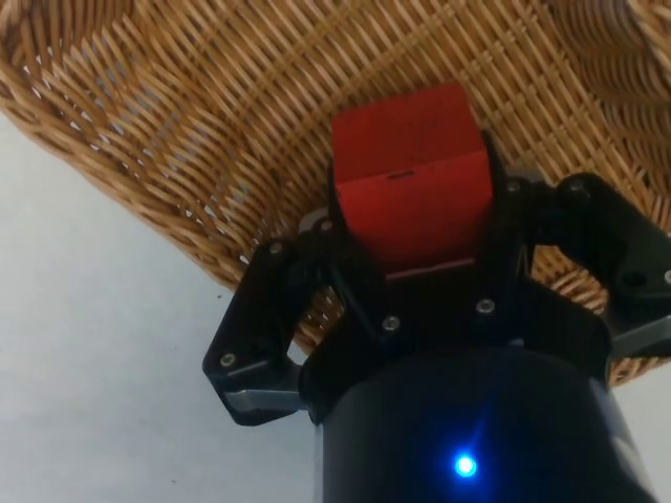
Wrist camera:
what is distance between the basket near 169,115 and the point at 204,123
Answer:
0.6 inches
depth from camera for the basket near 169,115
(A) 5.8 inches
(B) 10.0 inches
(C) 3.4 inches
Answer:
(B)
Is the gap between the camera and the point at 11,80 smaller than 11 inches?
(A) No
(B) Yes
Answer:
(B)
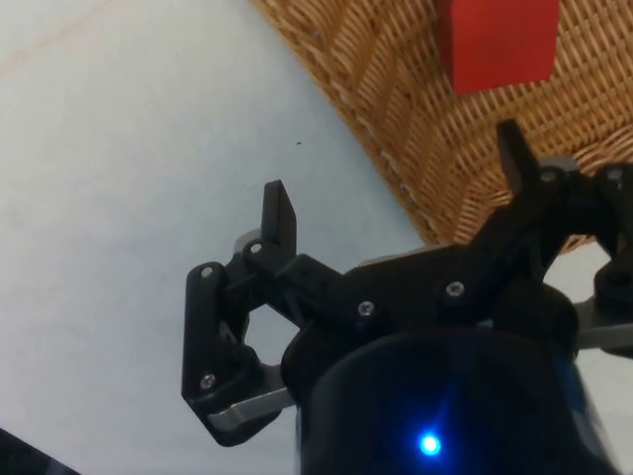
what is distance between the point at 235,86 and the cube near 500,41
(A) 4.2 inches
(B) 9.9 inches
(C) 6.5 inches
(D) 15.2 inches
Answer:
(C)
depth from camera for the cube near 500,41
(A) 6.2 inches
(B) 11.4 inches
Answer:
(B)
Is the gap between the camera and the point at 235,86 smaller than 8 inches?
(A) Yes
(B) No
Answer:
(B)
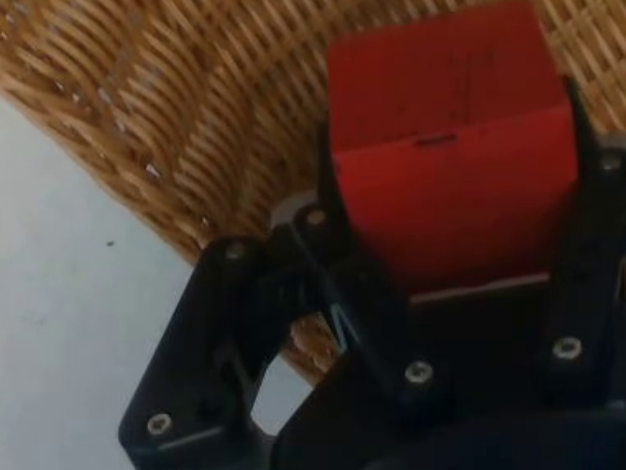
what is distance between the point at 48,194 and the point at 128,257
(A) 3.3 inches
(B) 1.5 inches
Answer:
(B)
depth from camera for the point at 128,257
(A) 3.8 inches
(B) 7.6 inches
(C) 15.0 inches
Answer:
(C)
Is the gap between the camera and the point at 370,10 smaller than 7 inches?
(A) No
(B) Yes
Answer:
(A)
